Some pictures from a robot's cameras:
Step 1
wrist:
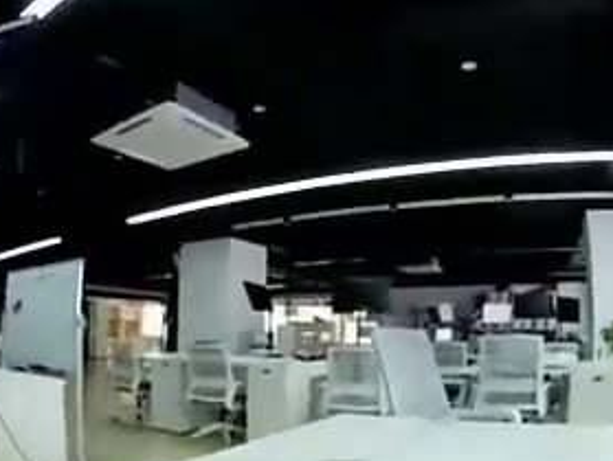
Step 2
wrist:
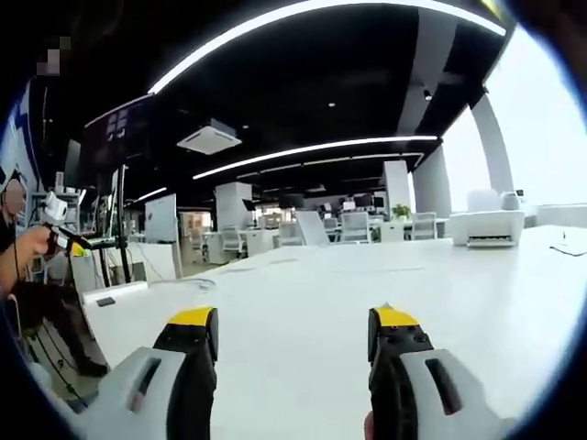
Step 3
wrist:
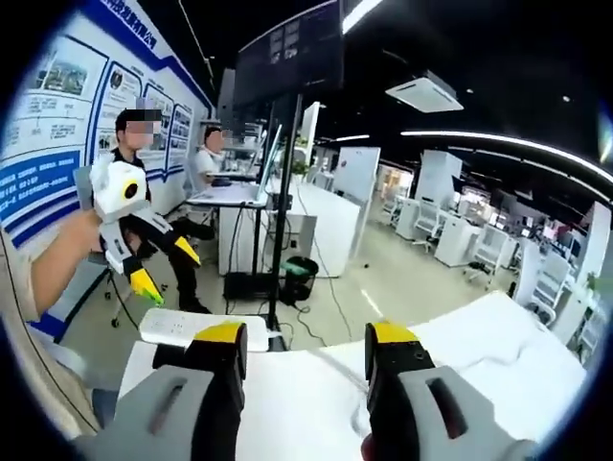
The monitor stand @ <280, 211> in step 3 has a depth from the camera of 0.79m.
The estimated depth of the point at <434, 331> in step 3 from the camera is 0.35m.
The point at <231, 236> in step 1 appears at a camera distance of 5.03m.
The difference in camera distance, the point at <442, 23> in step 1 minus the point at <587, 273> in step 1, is -2.21m.
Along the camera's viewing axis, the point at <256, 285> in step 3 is 1.54m out.
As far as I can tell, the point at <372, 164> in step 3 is 1.95m from the camera.
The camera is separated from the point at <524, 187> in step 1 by 4.77m.
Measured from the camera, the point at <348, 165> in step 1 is 4.78m away.
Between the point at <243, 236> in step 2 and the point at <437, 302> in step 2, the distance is 4.14m.
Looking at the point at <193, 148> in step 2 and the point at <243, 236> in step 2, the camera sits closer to the point at <193, 148> in step 2.
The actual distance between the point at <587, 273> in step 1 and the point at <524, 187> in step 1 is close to 1.32m.
